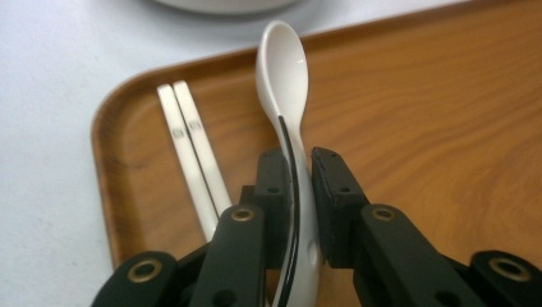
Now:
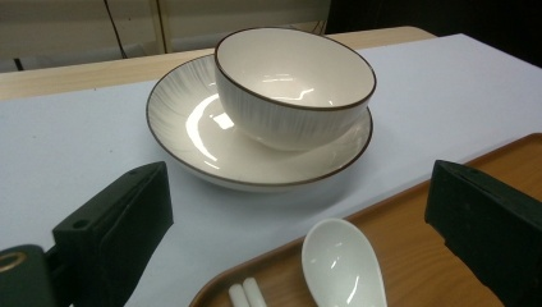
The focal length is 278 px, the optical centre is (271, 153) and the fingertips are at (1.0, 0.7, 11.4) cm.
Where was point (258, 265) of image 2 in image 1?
[192, 70]
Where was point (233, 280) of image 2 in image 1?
[162, 80]
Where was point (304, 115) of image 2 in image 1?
out of view
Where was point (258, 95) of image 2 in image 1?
out of view
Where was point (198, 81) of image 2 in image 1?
out of view
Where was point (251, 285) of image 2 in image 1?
[181, 88]
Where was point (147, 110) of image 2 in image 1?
out of view
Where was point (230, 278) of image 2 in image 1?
[158, 77]
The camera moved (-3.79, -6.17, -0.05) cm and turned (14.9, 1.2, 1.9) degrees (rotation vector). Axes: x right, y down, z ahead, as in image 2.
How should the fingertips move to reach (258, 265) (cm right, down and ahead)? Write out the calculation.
Same point in image 1: (192, 70)
Lens distortion: small
Corrected for the turn = (192, 70) rotated by (-14.9, -1.2, -1.9) degrees = (188, 147)
Parallax in y = 147 - 265 = -118 px
Pixels from centre = 147 - 153 = -6 px
Depth = (focal length × move down - pixels from centre × move ahead) / parallax = (278 × (-6.17) - (-6) × (-0.05)) / (-118) = (-1715.26 - 0.3) / (-118) = -1715.56 / (-118) = 14.5 cm
Right of the camera = (x - centre x) × depth / focal length = (258 - 271) × 14.5 / 278 = -0.7 cm
Down from the camera = (y - centre y) × depth / focal length = (265 - 153) × 14.5 / 278 = 5.8 cm
Offset = (right, down, depth) - fingertips = (-0.7, 5.8, 14.5) - (1.0, 0.7, 11.4) = (-1.7, 5.1, 3.1) cm
Would closing now pinch that exact spot? no
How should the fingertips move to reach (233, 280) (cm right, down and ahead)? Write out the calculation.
Same point in image 1: (162, 80)
Lens distortion: small
Corrected for the turn = (162, 80) rotated by (-14.9, -1.2, -1.9) degrees = (158, 157)
Parallax in y = 157 - 280 = -123 px
Pixels from centre = 157 - 153 = 4 px
Depth = (focal length × move down - pixels from centre × move ahead) / parallax = (278 × (-6.17) - 4 × (-0.05)) / (-123) = (-1715.26 - (-0.2)) / (-123) = -1715.06 / (-123) = 13.9 cm
Right of the camera = (x - centre x) × depth / focal length = (233 - 271) × 13.9 / 278 = -1.9 cm
Down from the camera = (y - centre y) × depth / focal length = (280 - 153) × 13.9 / 278 = 6.3 cm
Offset = (right, down, depth) - fingertips = (-1.9, 6.3, 13.9) - (1.0, 0.7, 11.4) = (-2.9, 5.6, 2.5) cm
Would closing now pinch that exact spot? no
